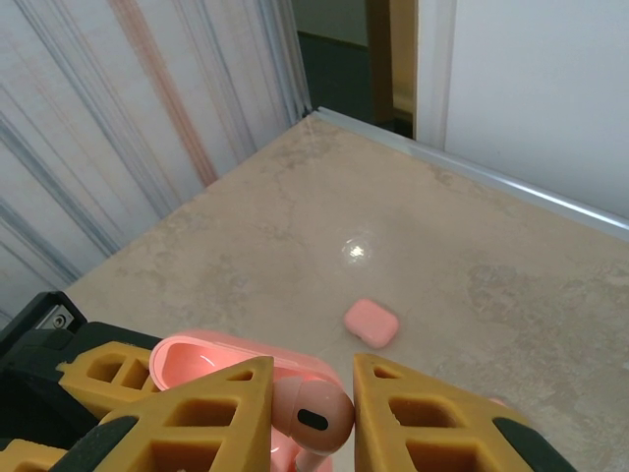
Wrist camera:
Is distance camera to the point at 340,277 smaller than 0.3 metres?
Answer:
no
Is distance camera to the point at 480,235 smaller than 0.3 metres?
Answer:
no
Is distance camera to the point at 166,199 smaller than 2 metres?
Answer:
yes
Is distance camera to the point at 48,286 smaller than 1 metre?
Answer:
yes
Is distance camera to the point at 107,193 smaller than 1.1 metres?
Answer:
yes
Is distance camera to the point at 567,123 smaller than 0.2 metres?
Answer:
no
